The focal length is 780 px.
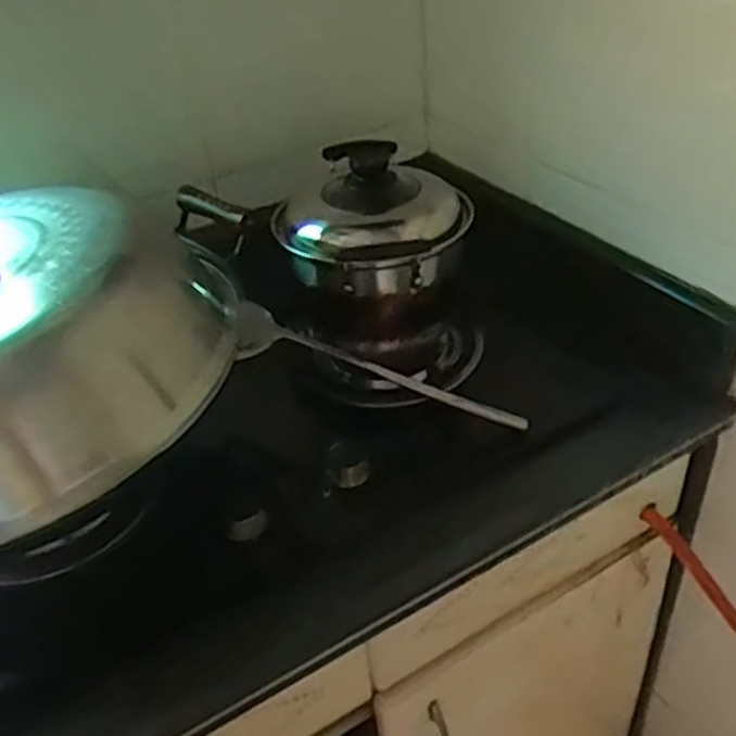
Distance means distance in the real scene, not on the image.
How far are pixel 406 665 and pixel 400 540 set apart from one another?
150mm

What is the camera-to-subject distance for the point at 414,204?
2.625 feet

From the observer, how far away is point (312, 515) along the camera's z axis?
725 mm

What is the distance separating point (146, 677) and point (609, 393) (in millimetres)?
513

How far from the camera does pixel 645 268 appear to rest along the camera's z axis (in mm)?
818

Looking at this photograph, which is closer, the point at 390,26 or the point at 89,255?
the point at 89,255

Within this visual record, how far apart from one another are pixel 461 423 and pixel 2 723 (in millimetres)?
480

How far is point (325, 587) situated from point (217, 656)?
0.11 metres

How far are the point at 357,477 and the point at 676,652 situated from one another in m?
0.73

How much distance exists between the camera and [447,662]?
0.82m

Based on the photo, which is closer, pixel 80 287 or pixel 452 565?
pixel 80 287

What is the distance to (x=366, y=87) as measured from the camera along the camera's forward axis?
140.8 cm

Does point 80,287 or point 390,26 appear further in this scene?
point 390,26

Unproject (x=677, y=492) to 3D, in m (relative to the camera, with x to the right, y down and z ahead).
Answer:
(0.356, 0.143, 0.894)

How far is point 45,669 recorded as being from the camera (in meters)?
0.63

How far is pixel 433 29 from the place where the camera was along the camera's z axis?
109.8 cm

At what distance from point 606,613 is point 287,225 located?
604 mm

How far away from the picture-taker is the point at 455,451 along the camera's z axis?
2.546ft

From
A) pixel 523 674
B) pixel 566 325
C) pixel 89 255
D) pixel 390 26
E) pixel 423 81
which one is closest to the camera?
pixel 89 255

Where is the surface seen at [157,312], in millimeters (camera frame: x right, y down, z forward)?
(-165, -44, 610)

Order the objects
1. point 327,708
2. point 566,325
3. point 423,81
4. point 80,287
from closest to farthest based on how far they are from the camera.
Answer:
1. point 80,287
2. point 327,708
3. point 566,325
4. point 423,81

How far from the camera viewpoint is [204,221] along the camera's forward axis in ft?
3.22

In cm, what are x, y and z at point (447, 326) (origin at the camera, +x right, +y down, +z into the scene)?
(8.8, -4.6, 85.7)
